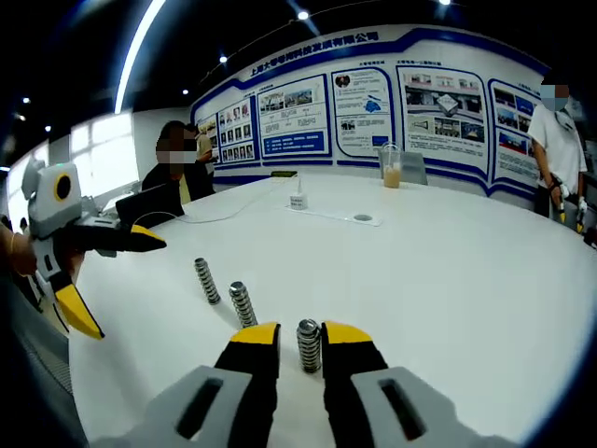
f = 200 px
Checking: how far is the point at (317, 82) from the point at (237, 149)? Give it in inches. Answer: 73.7 in.
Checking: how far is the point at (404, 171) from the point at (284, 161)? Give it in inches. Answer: 67.6 in.
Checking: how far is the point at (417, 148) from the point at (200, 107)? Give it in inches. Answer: 171.5 in.
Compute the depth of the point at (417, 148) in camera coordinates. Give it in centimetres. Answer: 161.7 cm.
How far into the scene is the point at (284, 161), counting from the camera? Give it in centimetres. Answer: 268.2 cm.
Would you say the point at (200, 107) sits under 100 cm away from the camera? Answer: Nope.
